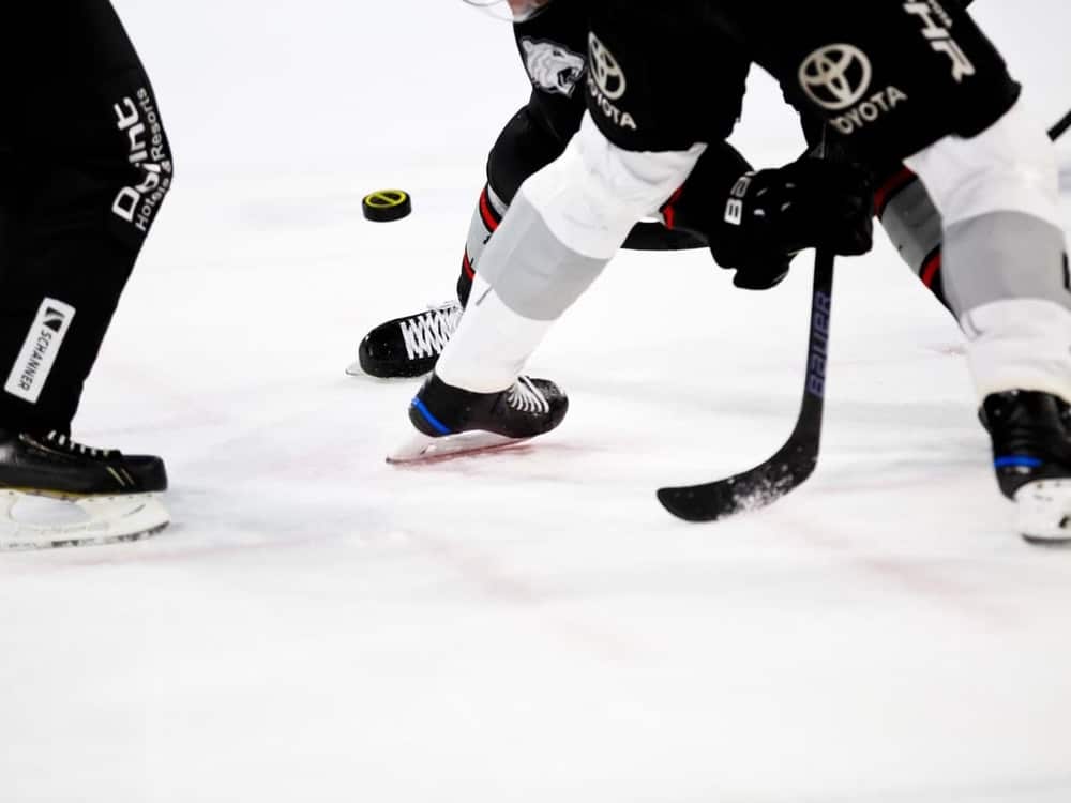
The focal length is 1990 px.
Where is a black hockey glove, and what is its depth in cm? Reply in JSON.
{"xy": [773, 213], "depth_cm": 329.7}
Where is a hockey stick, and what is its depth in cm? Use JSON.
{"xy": [794, 448], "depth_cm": 326.2}
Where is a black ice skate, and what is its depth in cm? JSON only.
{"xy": [479, 419], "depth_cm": 367.5}
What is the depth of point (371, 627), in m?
2.988
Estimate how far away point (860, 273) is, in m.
4.797
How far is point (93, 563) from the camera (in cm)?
330.1
